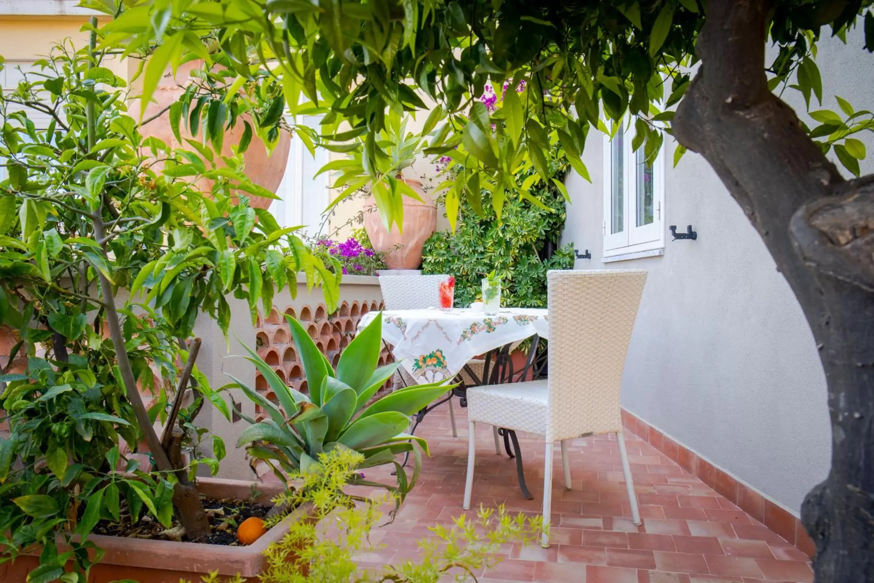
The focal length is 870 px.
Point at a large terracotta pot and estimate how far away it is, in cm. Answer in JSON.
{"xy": [252, 155], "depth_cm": 308.1}
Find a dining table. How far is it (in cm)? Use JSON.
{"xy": [460, 346], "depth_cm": 352.2}
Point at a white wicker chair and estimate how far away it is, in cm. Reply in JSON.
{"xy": [571, 372], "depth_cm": 304.8}
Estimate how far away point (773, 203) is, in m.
1.228
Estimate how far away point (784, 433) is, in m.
3.019
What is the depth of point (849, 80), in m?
2.690
